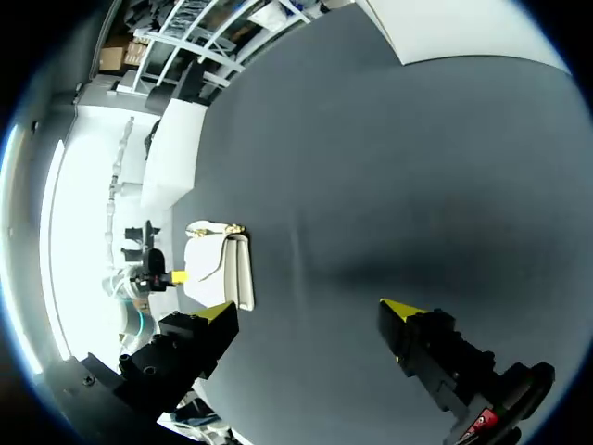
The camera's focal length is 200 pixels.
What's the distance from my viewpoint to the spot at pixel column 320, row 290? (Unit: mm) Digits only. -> 234
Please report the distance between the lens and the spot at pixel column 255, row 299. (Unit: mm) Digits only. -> 311
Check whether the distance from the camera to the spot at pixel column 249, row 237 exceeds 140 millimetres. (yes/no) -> yes
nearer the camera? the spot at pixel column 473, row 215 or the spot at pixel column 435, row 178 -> spot at pixel column 473, row 215
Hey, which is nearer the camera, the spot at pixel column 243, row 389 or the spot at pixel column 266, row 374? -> spot at pixel column 266, row 374
